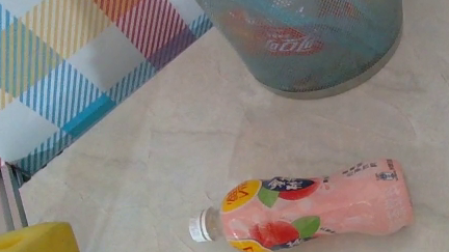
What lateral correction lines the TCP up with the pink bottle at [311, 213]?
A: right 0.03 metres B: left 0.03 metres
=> A: right 0.03 metres
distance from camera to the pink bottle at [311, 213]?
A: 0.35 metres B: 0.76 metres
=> A: 0.35 metres
